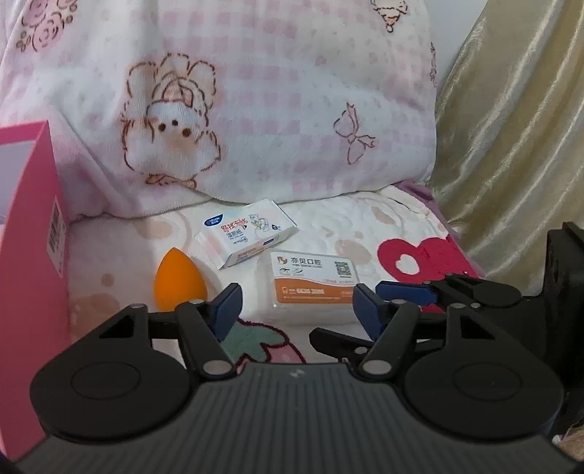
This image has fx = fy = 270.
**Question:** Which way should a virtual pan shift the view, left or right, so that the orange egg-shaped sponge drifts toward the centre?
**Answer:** left

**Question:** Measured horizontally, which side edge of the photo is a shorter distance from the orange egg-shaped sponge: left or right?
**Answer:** left

